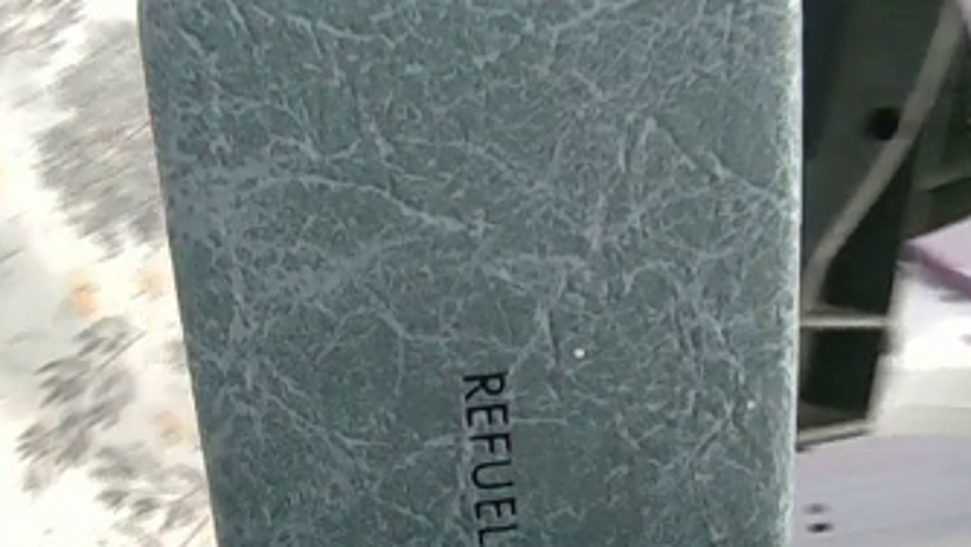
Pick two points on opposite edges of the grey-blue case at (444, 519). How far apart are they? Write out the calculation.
Actual size ≈ 6.4 cm
Opposite edges: (215, 525), (785, 512)
Size in pixels = √((785 − 215)² + (525 − 512)²) = 570 px
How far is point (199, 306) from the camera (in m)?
0.115
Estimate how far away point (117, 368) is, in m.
0.466
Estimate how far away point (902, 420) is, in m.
0.416
